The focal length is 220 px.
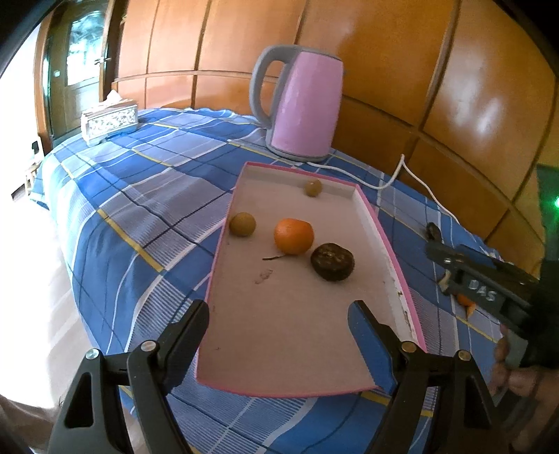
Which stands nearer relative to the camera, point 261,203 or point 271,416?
point 271,416

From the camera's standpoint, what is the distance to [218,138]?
0.450 meters

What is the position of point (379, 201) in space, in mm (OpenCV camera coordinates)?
(199, -82, 381)

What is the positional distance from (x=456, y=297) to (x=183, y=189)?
0.460 metres

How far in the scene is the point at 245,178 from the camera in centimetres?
31.1

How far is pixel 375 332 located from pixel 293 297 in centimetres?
12.0

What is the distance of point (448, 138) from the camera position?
14.66 inches

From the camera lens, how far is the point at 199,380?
0.348 ft

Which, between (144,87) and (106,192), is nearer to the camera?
(106,192)

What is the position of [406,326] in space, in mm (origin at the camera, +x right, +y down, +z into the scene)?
(129, 83, 176)

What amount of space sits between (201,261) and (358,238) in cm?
20.1

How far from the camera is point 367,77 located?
0.391 m

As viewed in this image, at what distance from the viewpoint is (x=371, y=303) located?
206 mm

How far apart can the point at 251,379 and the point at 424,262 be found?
1.015 feet

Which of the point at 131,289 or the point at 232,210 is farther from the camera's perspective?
the point at 232,210

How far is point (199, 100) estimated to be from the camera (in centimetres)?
65.4

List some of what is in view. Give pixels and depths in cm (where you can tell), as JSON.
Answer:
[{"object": "small yellow-green fruit", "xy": [241, 224], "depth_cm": 22.7}, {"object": "pink-rimmed tray", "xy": [391, 258], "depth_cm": 22.5}, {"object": "tissue box", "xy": [109, 120]}, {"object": "pink kettle", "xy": [300, 104], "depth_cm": 34.8}, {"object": "dark brown round fruit", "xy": [332, 262], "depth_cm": 20.6}]

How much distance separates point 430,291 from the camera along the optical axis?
246 millimetres
